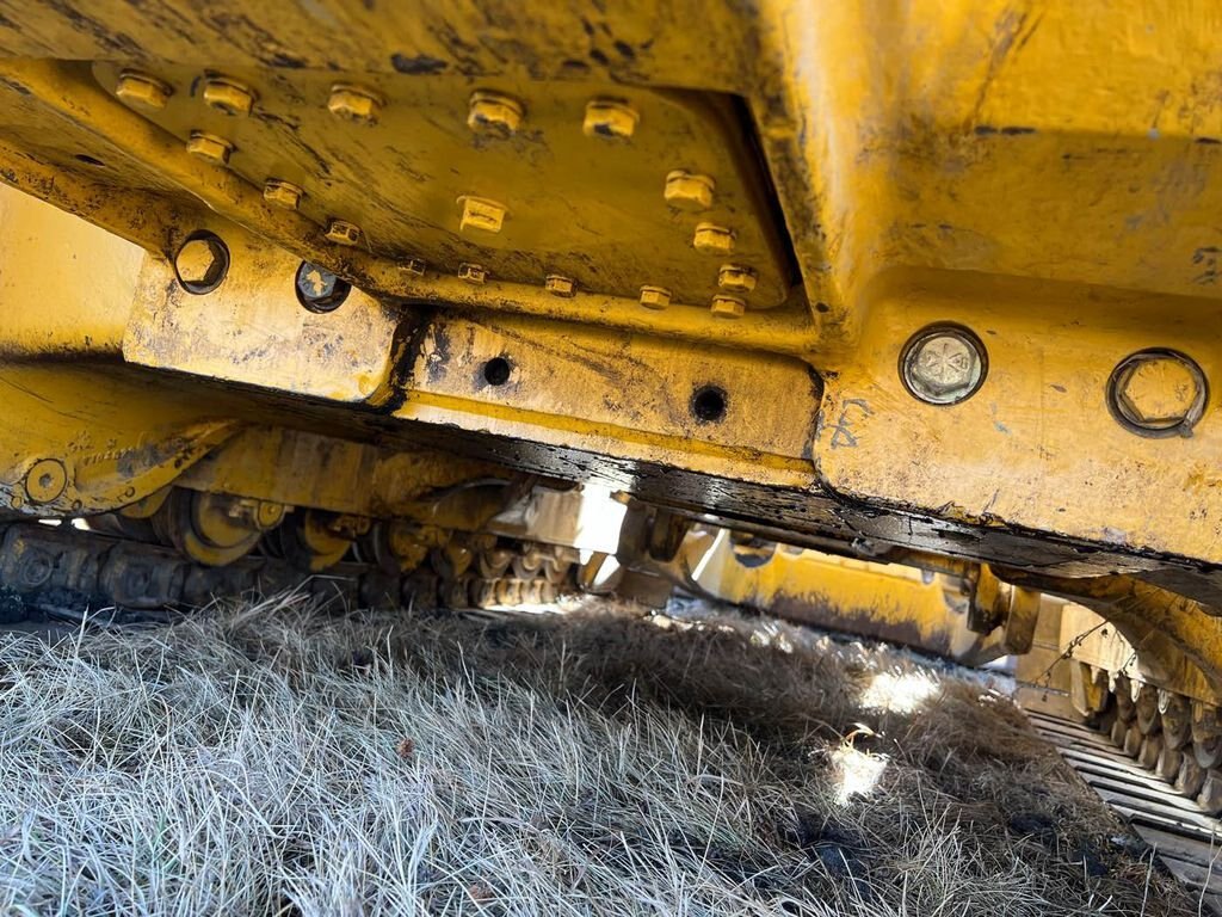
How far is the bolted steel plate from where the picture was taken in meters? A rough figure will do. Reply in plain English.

Close to 1.0 m.

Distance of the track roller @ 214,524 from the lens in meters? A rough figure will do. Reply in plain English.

I'd say 2.2 m.

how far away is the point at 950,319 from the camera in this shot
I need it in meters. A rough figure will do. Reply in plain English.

1.2 m or so.

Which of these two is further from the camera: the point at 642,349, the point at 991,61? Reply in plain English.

The farther one is the point at 642,349.

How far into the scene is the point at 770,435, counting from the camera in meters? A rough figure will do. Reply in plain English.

I'd say 1.3 m.

